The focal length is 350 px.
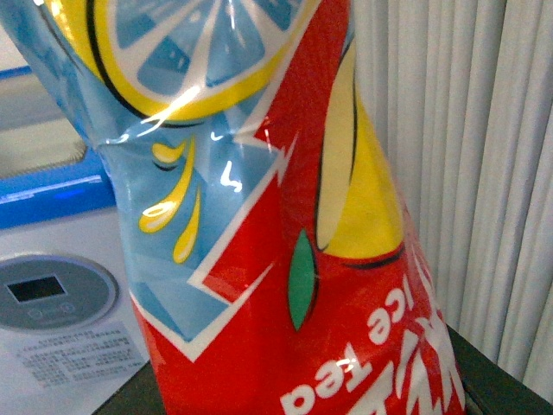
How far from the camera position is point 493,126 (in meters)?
0.354

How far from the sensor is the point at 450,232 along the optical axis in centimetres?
48.1

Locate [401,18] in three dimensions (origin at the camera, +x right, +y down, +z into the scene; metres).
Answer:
(0.168, -0.260, 0.459)

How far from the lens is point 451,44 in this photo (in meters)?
0.385

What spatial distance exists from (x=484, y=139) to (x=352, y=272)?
39.1 cm

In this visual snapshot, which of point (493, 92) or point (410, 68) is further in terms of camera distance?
point (410, 68)

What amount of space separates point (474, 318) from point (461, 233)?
0.122 m

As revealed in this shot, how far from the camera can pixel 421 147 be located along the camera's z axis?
500mm

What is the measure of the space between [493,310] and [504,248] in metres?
0.094

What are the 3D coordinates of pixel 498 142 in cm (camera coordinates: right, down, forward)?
(23.0, -7.2, 35.2)

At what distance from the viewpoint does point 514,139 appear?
33.5 centimetres

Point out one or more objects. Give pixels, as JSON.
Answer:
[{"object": "fridge", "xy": [95, 238]}]

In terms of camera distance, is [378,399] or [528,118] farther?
[528,118]

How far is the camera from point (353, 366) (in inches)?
2.38

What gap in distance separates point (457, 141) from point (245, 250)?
0.435m

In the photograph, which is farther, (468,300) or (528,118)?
(468,300)

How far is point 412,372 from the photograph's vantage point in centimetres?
6.2

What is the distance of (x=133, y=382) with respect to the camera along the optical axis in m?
0.062
